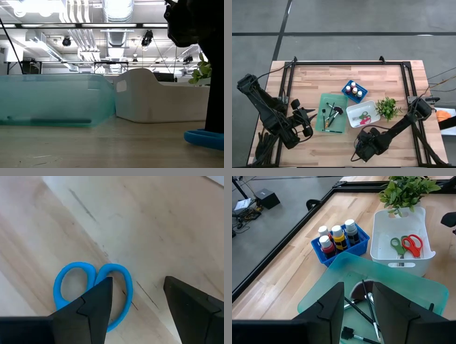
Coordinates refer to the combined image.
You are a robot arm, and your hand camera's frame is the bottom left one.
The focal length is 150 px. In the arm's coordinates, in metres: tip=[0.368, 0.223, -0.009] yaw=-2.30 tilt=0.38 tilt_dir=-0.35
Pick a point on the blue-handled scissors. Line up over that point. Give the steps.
Blue-handled scissors: at (91, 275)
Where the gripper would land: (142, 284)
Offset right in the picture ≈ -0.036 m
Offset up in the picture ≈ 0.007 m
Picture right, in the arm's axes = (cos(yaw), sin(yaw)) = (cos(-2.30), sin(-2.30)) = (-0.666, -0.746)
Picture up, in the arm's axes = (-sin(yaw), cos(yaw)) = (0.746, -0.666)
Move = offset right × picture right + offset up × picture up = -0.036 × (-0.666, -0.746) + 0.007 × (0.746, -0.666) = (0.029, 0.022) m
Goal = tip + move = (0.368, 0.223) + (0.029, 0.022) = (0.397, 0.245) m
Distance to move = √(0.029² + 0.022²) = 0.036 m
Lined up to begin with (within 0.02 m)? 0.036 ≥ 0.02, so no
